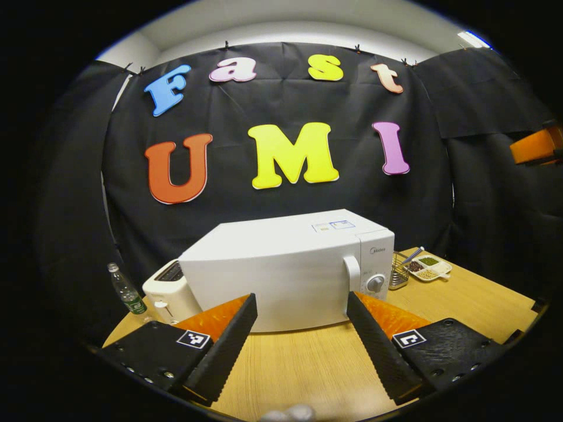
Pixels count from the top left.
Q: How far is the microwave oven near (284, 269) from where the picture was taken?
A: Roughly 0.289 metres
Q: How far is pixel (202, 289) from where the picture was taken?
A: Roughly 0.291 metres
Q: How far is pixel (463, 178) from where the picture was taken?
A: Roughly 0.565 metres
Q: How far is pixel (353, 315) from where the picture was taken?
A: Roughly 0.112 metres
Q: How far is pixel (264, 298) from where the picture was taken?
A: Roughly 0.299 metres
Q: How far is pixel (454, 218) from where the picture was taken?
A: Roughly 0.664 metres
